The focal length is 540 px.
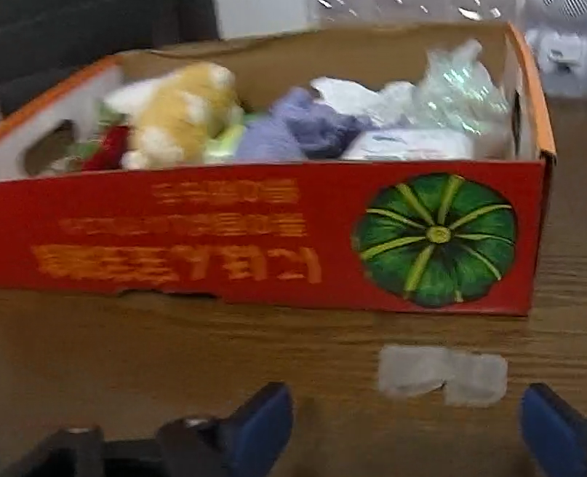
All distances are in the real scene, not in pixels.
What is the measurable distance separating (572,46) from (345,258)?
322mm

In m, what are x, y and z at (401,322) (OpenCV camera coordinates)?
(0.042, 0.033, 0.209)

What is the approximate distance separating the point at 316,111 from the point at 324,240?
0.119 meters

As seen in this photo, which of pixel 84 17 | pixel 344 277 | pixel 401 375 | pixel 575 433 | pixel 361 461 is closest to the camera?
pixel 575 433

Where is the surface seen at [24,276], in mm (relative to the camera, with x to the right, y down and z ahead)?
(-150, 18, 272)

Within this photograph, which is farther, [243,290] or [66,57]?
[66,57]

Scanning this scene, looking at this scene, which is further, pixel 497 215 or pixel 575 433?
pixel 497 215

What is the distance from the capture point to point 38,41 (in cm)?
49.1

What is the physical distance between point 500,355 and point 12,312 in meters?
0.246

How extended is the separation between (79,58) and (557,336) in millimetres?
483

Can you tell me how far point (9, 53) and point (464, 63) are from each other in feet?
1.600

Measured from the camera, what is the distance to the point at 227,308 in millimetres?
236

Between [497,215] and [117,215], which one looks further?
[117,215]

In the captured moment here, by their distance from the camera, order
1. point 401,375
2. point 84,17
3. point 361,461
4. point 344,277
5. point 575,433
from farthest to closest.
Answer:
point 84,17 > point 344,277 > point 401,375 > point 361,461 > point 575,433

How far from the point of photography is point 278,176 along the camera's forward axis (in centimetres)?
18.8

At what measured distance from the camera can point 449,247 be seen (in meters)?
0.185

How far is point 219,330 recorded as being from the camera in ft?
0.737

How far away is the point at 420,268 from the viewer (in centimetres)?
19.5

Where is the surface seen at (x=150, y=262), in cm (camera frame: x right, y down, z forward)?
(-6.3, 1.0, 23.3)

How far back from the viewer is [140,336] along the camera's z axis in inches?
9.14

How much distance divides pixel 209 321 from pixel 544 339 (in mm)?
138

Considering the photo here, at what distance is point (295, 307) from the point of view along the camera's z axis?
227 millimetres

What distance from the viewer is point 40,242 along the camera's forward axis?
249 mm
